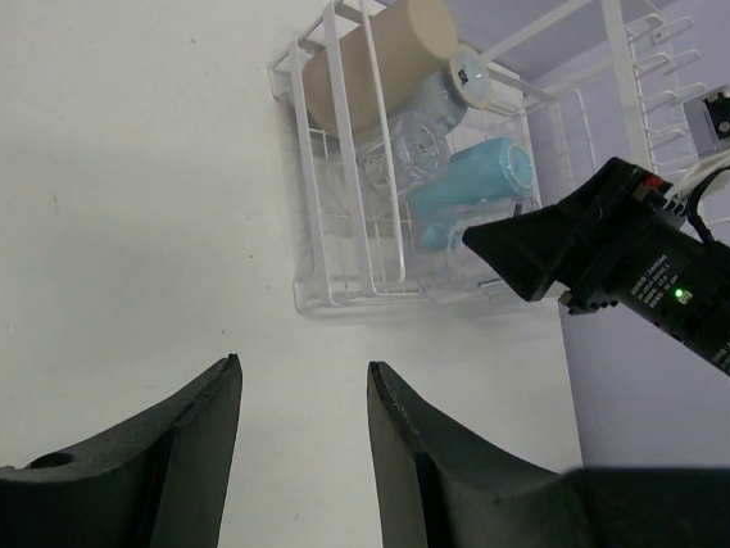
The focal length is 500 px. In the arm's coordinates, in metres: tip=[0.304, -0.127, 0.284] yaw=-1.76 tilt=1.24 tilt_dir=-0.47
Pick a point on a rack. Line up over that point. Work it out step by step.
Rack: at (339, 244)
Going straight down, the gripper lands at: (78, 410)
Gap right in the picture ≈ 0.232 m
Gap up in the picture ≈ 0.185 m
Picture right, in the arm's axes = (cos(yaw), sin(yaw)) = (cos(-1.76), sin(-1.76)) = (-0.188, -0.982)
Picture up, in the arm's axes = (-sin(yaw), cos(yaw)) = (0.982, -0.188)
Move = gap right × picture right + gap up × picture up = 0.232 × (-0.188, -0.982) + 0.185 × (0.982, -0.188) = (0.138, -0.263) m
Target = tip + move = (0.304, -0.127) + (0.138, -0.263) = (0.442, -0.390) m
Distance to move = √(0.138² + (-0.263)²) = 0.297 m
Lined up before moving (within 0.02 m)? 0.297 ≥ 0.02, so no
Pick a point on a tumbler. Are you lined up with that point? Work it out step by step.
Tumbler: at (421, 135)
Going straight down, the gripper lands at: (78, 410)
Gap right in the picture ≈ 0.215 m
Gap up in the picture ≈ 0.241 m
Picture right, in the arm's axes = (cos(yaw), sin(yaw)) = (cos(-1.76), sin(-1.76)) = (-0.188, -0.982)
Picture up, in the arm's axes = (-sin(yaw), cos(yaw)) = (0.982, -0.188)
Move = gap right × picture right + gap up × picture up = 0.215 × (-0.188, -0.982) + 0.241 × (0.982, -0.188) = (0.196, -0.256) m
Target = tip + move = (0.304, -0.127) + (0.196, -0.256) = (0.500, -0.383) m
Distance to move = √(0.196² + (-0.256)²) = 0.322 m
Lined up (within 0.02 m)? 0.322 ≥ 0.02, so no
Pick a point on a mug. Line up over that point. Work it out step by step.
Mug: at (472, 186)
Going straight down, the gripper lands at: (78, 410)
Gap right in the picture ≈ 0.297 m
Gap up in the picture ≈ 0.223 m
Picture right, in the arm's axes = (cos(yaw), sin(yaw)) = (cos(-1.76), sin(-1.76)) = (-0.188, -0.982)
Picture up, in the arm's axes = (-sin(yaw), cos(yaw)) = (0.982, -0.188)
Move = gap right × picture right + gap up × picture up = 0.297 × (-0.188, -0.982) + 0.223 × (0.982, -0.188) = (0.163, -0.334) m
Target = tip + move = (0.304, -0.127) + (0.163, -0.334) = (0.467, -0.461) m
Distance to move = √(0.163² + (-0.334)²) = 0.372 m
Lined up before moving (within 0.02 m)? 0.372 ≥ 0.02, so no
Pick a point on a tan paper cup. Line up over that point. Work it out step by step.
Tan paper cup: at (408, 49)
Going straight down, the gripper lands at: (78, 410)
Gap right in the picture ≈ 0.166 m
Gap up in the picture ≈ 0.281 m
Picture right, in the arm's axes = (cos(yaw), sin(yaw)) = (cos(-1.76), sin(-1.76)) = (-0.188, -0.982)
Picture up, in the arm's axes = (-sin(yaw), cos(yaw)) = (0.982, -0.188)
Move = gap right × picture right + gap up × picture up = 0.166 × (-0.188, -0.982) + 0.281 × (0.982, -0.188) = (0.245, -0.216) m
Target = tip + move = (0.304, -0.127) + (0.245, -0.216) = (0.549, -0.343) m
Distance to move = √(0.245² + (-0.216)²) = 0.327 m
Lined up before moving (within 0.02 m)? 0.327 ≥ 0.02, so no
